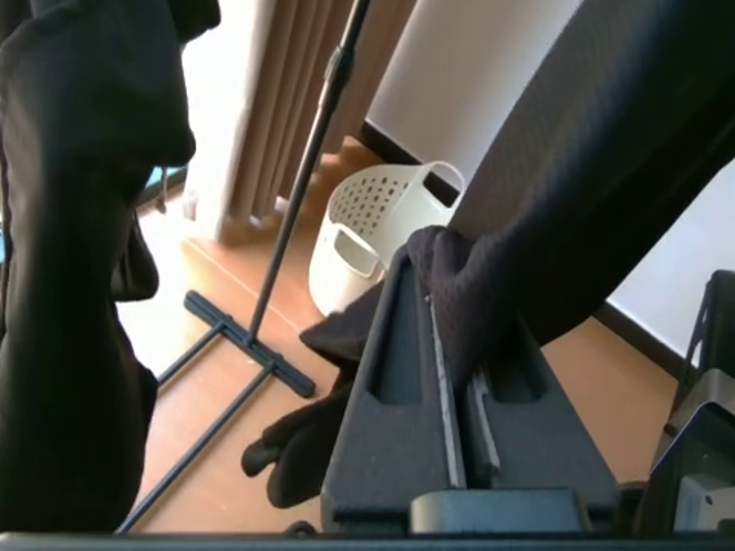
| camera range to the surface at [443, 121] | 1733 millimeters. |
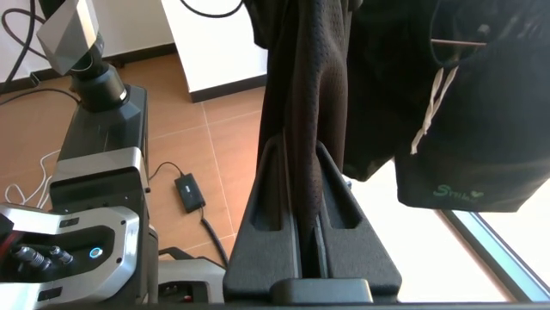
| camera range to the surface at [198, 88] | 1944 millimeters. |
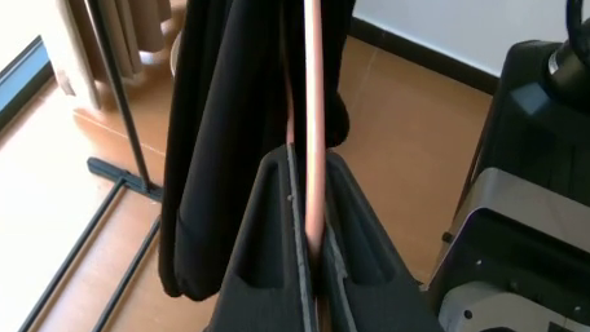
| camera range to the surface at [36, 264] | 1087 millimeters. |
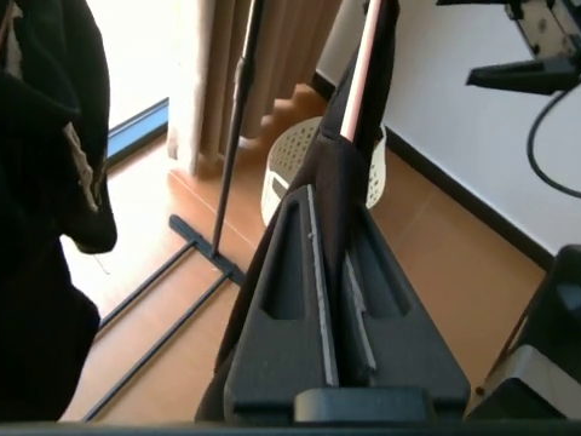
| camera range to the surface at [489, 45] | 1319 millimeters. |
